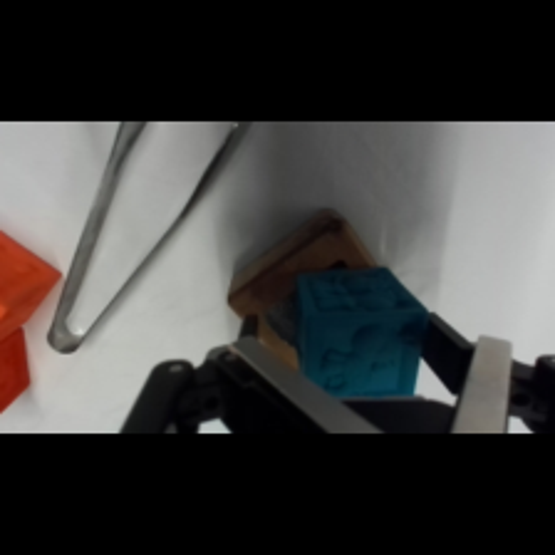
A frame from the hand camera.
need distance pixel (43, 154) to pixel (154, 194)
Answer in centimeters. Round it.
=> 7 centimetres
Depth reading at pixel (120, 221)? Answer in centimeters. Round it.
=> 20 centimetres
Q: distance between pixel (338, 229) and pixel (469, 179)? Answer in centimeters. Round it.
=> 10 centimetres
Is pixel (338, 229) nearer than 25 centimetres to the camera or not?
=> Yes
depth from camera for pixel (154, 194)
Answer in centimeters. Round it.
=> 19 centimetres
camera to pixel (43, 154) distance pls
Answer in centimeters. Round it.
=> 18 centimetres
How far does the camera sit from pixel (410, 231)? Answer in centimeters. Round it.
=> 21 centimetres
Looking at this photo, what's the depth of pixel (112, 144)? Answer in centimeters. Round it.
=> 18 centimetres
